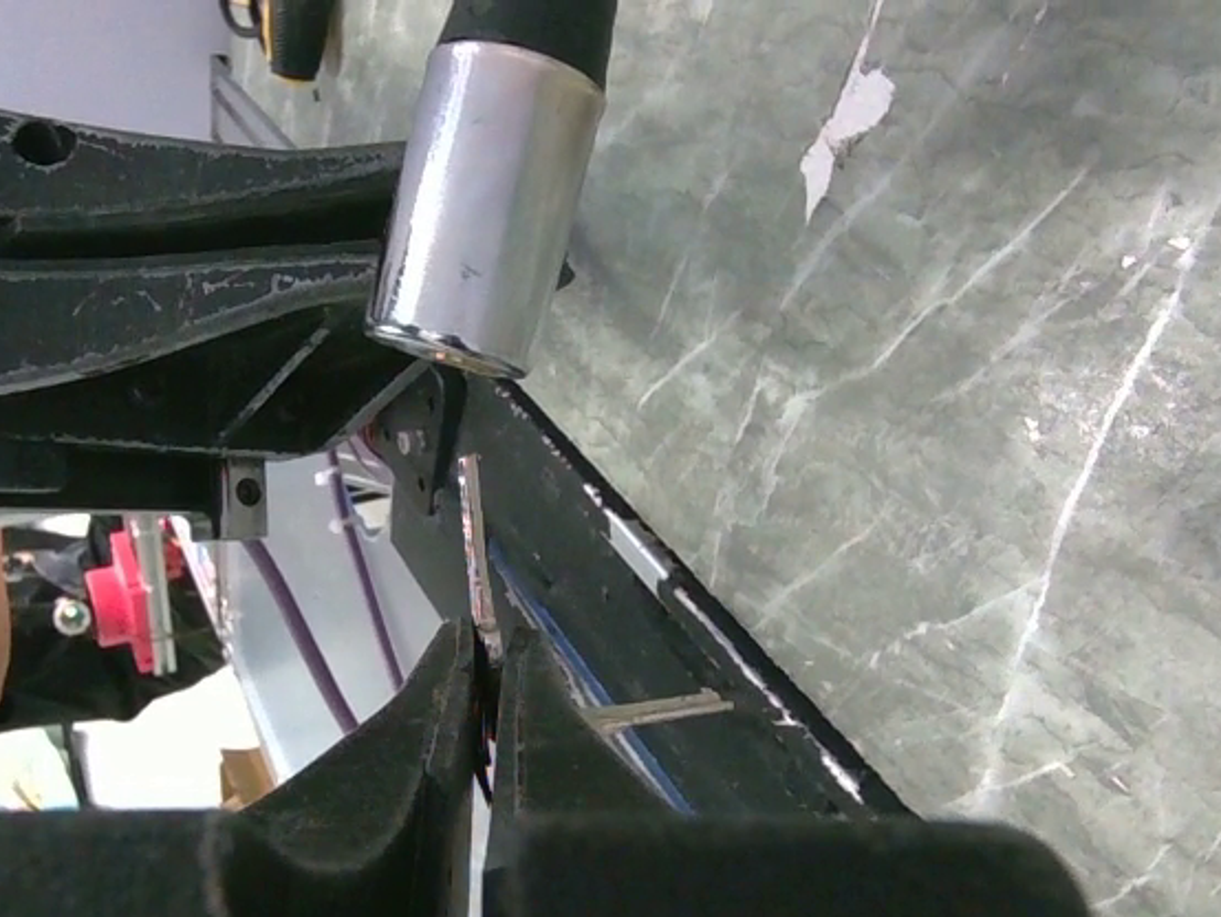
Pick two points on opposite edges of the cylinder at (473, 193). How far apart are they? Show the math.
True span ≈ 2.4 cm
Edge pixels: (401, 174), (571, 219)
Span in the image = √((571 − 401)² + (219 − 174)²) = 176 px
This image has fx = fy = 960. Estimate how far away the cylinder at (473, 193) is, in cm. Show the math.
Distance from the camera = focal length × true span / span in the image = 960 × 2.4 / 176 = 13.1 cm
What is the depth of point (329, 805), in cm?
7.8
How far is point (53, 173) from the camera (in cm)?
14.7
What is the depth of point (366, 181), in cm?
14.7
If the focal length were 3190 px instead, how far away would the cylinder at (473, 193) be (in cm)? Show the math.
Distance from the camera = focal length × true span / span in the image = 3190 × 2.4 / 176 = 43.5 cm
